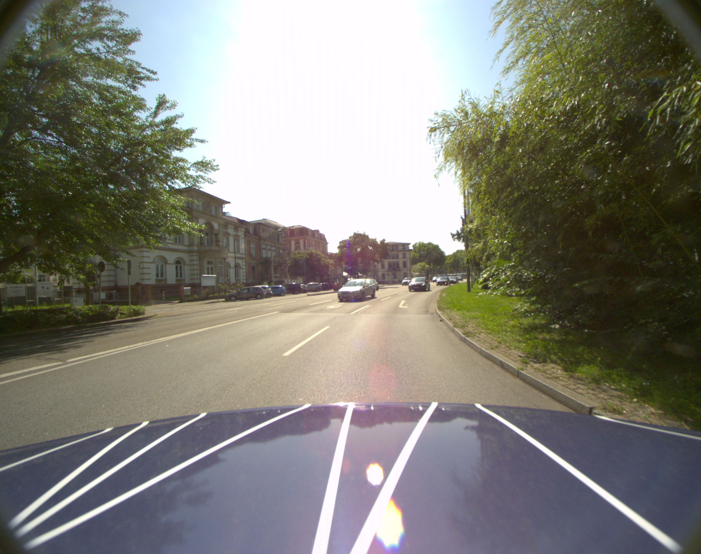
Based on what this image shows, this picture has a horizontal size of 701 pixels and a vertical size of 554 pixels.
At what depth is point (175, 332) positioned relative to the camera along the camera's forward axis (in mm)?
8793

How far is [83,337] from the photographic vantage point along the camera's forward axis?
29.7 ft

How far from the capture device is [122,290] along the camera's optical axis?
28.1 metres

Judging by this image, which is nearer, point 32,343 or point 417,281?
point 32,343

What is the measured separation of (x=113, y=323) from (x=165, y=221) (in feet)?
17.4

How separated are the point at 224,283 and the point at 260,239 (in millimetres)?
15860

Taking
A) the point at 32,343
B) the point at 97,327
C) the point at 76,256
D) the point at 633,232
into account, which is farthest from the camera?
the point at 76,256

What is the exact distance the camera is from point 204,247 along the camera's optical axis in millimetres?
33888

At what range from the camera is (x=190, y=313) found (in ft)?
50.8

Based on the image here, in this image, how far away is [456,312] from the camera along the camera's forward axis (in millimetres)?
9245

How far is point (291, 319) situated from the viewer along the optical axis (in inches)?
406

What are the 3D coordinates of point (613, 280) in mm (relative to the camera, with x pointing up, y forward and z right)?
(-10, 4936, 5254)

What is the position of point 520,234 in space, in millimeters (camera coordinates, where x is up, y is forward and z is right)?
(1088, 5960, 4073)

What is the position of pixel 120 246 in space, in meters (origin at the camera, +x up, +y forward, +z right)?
(1.79, 13.18, -12.41)

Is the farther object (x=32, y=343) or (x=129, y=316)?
(x=129, y=316)

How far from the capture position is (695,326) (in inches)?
132

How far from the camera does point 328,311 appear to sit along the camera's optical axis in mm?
12428

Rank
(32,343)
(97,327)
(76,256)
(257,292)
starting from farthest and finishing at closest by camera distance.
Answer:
(257,292), (76,256), (97,327), (32,343)

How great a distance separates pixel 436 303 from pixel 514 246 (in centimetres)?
1018

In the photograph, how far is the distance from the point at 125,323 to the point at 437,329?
46.0 ft

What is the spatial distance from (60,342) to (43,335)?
2278 mm

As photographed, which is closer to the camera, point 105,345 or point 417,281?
point 105,345

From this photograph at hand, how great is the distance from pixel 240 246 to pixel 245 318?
35.1m
